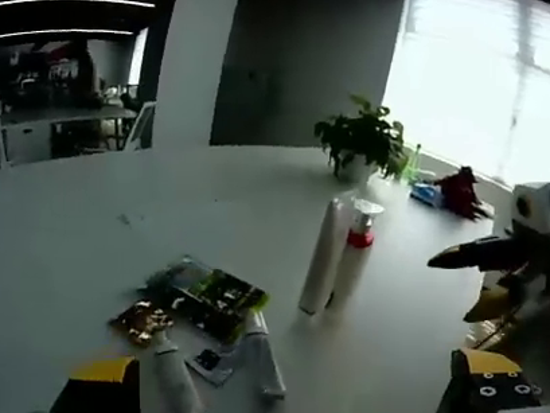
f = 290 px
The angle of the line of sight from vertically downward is 69°.
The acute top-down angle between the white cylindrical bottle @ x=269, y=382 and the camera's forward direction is 17°.
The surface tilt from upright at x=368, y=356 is 90°.
